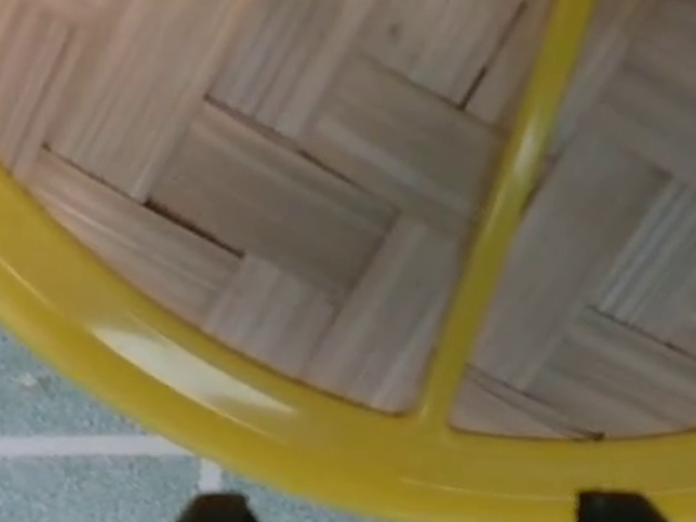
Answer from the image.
**Need depth of point <384, 454> from the camera. Report lengths in mm. Roughly is fine. Spell it out.**
one hundred eighty-nine millimetres

**Say the depth of point <559, 261>. Report lengths in mm. Roughly is fine. Spell it out.**
one hundred eighty-nine millimetres

**Judge whether point <399, 299> lies more than 100 millimetres away from the camera.**
yes

**At what distance from the camera does point <596, 377> appear (mm)? Roughly is fine. Spell it out.**
one hundred ninety-three millimetres

**Check: point <177, 145> nearer than 330 millimetres to camera?**
yes

**What depth does the camera see point <678, 317> at (mm)? Roughly is fine. Spell it out.**
one hundred ninety-three millimetres

**Find the distance between point <264, 344> and the camera. Report lengths in mm. Roughly is fine. Spell it out.**
one hundred eighty-five millimetres

